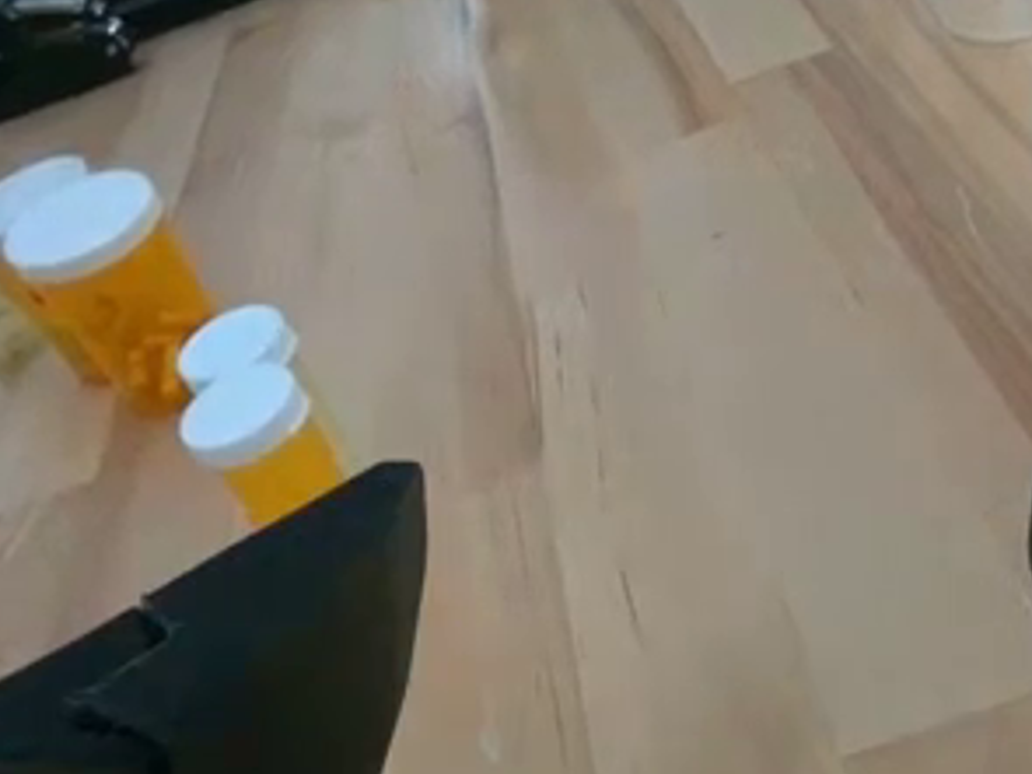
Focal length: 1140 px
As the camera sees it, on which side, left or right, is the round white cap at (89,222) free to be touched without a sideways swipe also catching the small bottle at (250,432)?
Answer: left
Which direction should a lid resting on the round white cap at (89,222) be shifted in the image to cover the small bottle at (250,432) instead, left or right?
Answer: right
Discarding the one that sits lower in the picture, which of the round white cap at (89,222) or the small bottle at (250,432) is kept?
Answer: the round white cap
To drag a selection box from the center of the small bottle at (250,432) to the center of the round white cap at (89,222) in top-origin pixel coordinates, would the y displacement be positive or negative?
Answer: negative
